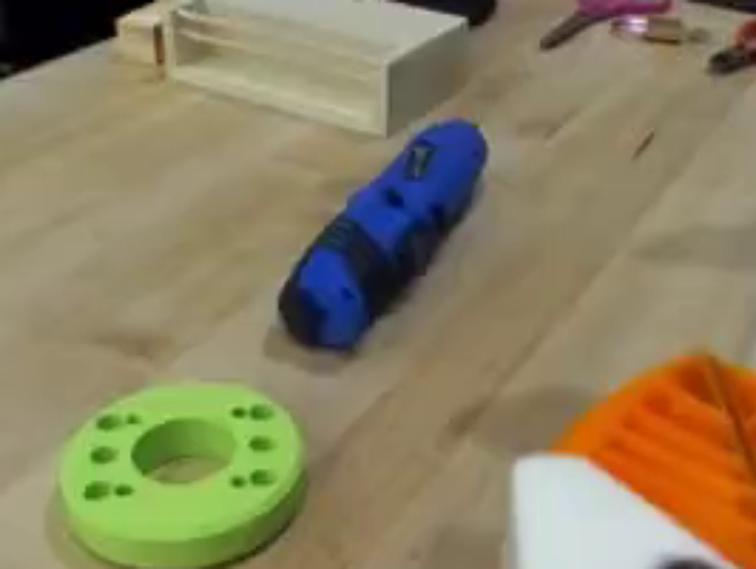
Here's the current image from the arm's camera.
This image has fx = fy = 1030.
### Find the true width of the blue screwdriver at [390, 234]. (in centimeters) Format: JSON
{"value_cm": 5}

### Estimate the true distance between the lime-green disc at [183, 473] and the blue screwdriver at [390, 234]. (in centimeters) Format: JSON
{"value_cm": 16}

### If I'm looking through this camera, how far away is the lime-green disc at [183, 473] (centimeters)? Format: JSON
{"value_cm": 40}

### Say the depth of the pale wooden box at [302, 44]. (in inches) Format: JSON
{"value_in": 28}

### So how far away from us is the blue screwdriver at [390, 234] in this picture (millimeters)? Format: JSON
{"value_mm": 502}

